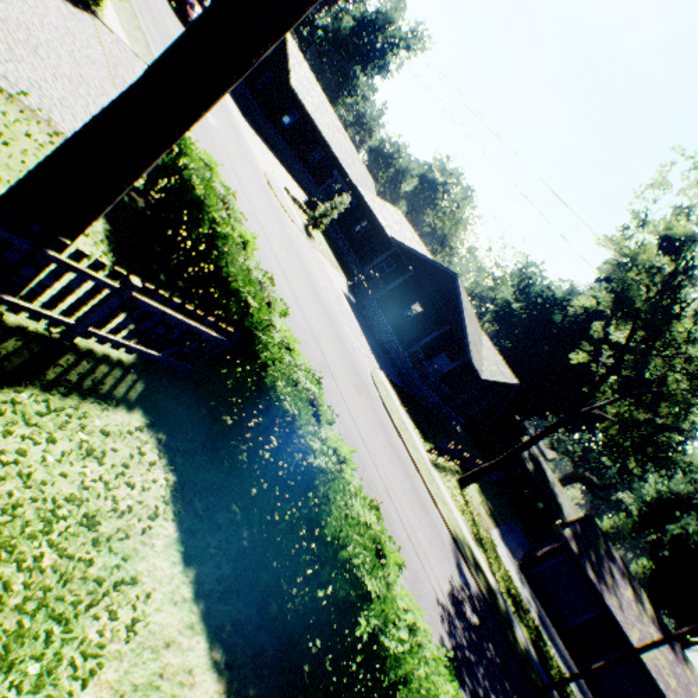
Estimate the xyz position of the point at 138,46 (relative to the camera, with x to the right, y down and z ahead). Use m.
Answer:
(-8.35, -11.95, 18.41)

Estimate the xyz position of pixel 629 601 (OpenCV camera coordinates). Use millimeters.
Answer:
(17011, 15347, 26212)

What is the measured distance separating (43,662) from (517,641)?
17984mm

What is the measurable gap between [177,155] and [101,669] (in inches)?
373

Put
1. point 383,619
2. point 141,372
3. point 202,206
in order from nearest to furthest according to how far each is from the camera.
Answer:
point 383,619
point 141,372
point 202,206

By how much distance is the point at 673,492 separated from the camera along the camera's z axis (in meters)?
57.4

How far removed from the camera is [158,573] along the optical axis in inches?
194

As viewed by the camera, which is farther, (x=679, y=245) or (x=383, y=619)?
(x=679, y=245)

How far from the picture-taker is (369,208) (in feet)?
130

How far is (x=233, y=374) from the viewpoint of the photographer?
723cm

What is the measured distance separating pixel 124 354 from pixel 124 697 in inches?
171

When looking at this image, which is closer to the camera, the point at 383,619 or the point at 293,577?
the point at 383,619

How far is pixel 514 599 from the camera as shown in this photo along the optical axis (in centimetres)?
2055

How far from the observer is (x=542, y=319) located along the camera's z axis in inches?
1865

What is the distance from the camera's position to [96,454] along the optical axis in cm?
513

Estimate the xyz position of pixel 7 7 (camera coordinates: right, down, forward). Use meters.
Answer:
(-7.47, -7.44, 10.21)

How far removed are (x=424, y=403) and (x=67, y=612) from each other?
29.4 m

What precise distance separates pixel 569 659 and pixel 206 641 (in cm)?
2807

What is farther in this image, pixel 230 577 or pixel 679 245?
pixel 679 245

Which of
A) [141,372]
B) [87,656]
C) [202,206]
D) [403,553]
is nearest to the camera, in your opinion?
[87,656]

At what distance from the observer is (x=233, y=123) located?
29.4 m

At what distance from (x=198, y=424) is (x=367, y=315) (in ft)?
86.5

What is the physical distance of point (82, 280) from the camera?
530 cm
